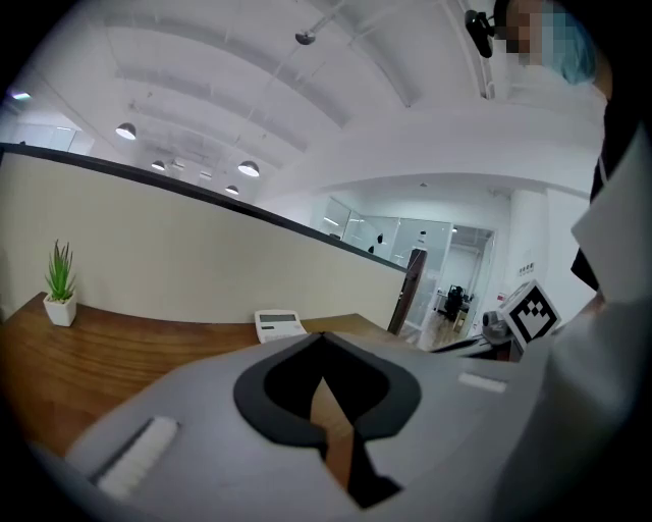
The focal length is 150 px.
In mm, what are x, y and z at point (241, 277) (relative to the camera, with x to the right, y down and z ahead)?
(-183, 42, 318)

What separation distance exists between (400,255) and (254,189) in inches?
208.63

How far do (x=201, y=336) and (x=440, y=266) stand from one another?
3668 millimetres

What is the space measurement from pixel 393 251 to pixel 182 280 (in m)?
3.84

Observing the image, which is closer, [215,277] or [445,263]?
[215,277]

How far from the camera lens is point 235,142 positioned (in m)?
3.15

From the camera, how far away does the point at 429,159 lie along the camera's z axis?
5.109ft

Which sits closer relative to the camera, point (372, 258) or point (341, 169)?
point (372, 258)

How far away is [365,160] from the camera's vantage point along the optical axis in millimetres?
2320

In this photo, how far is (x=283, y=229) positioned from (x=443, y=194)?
379.1 cm

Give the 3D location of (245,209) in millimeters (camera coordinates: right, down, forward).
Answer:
(-165, -104, 293)

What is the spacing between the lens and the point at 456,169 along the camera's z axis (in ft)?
4.33

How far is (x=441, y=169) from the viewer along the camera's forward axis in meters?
1.45

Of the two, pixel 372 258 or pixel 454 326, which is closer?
pixel 372 258

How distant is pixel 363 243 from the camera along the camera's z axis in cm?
417.5

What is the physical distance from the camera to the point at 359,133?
246.5 centimetres

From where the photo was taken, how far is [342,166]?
269.1cm

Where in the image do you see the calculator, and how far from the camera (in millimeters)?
(280, 325), 342 millimeters
